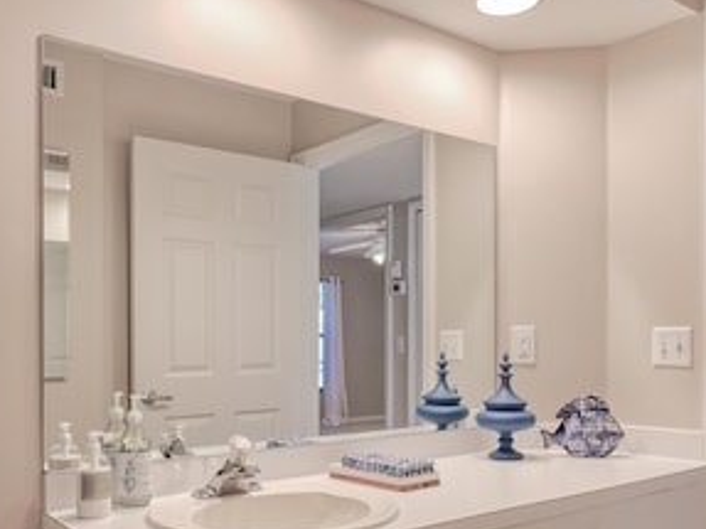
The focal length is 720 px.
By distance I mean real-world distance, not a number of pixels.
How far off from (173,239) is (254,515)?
0.66 meters

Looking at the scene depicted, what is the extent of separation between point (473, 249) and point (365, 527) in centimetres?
124

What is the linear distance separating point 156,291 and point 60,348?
10.4 inches

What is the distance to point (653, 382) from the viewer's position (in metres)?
2.18

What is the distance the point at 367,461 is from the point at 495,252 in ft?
3.01

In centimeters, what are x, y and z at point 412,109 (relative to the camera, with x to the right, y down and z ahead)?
(16, -43, 215)

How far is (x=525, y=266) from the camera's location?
2.34 meters

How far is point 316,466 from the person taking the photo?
182 cm

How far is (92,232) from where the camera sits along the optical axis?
5.02ft

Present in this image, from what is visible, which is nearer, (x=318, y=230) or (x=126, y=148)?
(x=126, y=148)

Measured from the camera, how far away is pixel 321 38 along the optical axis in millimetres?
1947

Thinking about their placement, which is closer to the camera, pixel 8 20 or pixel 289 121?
pixel 8 20

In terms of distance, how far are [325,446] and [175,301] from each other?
0.56 m

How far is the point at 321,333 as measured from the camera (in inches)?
75.1

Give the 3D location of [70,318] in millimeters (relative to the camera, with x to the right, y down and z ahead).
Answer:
(-589, 115, 1463)

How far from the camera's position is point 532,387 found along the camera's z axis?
2287 mm

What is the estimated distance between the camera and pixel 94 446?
1.39 metres

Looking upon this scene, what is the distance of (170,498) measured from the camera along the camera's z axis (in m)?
1.52

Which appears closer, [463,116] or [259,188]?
[259,188]

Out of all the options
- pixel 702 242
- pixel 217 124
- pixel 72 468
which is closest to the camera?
pixel 72 468

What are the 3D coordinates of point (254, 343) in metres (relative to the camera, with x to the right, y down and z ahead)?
(-0.25, 0.20, 1.76)

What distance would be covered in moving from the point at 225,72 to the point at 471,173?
904mm

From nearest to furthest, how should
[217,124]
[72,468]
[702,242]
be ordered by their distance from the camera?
[72,468]
[217,124]
[702,242]
